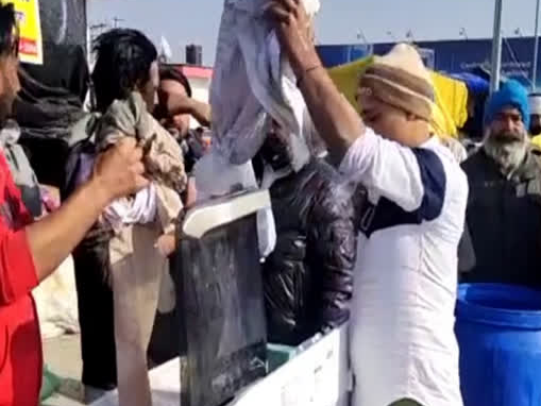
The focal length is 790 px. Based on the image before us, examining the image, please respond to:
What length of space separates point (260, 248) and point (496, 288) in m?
1.14

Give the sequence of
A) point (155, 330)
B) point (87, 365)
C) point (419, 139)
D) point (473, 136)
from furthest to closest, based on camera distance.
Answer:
point (473, 136) > point (87, 365) > point (155, 330) > point (419, 139)

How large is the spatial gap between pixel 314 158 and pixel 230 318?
71cm

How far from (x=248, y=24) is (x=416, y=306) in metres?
0.79

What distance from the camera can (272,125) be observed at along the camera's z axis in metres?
2.09

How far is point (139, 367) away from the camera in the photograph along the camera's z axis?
1.65 m

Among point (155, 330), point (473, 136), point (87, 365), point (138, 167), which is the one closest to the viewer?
point (138, 167)

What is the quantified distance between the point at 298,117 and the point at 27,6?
410 cm

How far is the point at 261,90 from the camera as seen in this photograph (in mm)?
1881

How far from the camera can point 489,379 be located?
240 centimetres

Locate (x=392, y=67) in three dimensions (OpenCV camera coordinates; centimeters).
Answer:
(30, -33, 195)

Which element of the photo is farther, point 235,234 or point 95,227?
point 95,227

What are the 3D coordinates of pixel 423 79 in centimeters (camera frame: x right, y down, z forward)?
(38, -31, 196)

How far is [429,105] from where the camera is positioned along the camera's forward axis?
6.45 ft

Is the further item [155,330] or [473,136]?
[473,136]

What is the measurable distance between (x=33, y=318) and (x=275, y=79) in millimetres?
784

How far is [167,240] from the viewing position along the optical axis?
5.53 ft

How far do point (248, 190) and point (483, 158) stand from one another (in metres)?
2.12

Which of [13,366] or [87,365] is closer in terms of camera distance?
[13,366]

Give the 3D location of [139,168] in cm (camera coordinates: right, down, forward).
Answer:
(-26, -7, 158)

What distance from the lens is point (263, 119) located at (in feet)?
6.66

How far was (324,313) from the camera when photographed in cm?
219

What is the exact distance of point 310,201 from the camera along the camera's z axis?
2230 millimetres
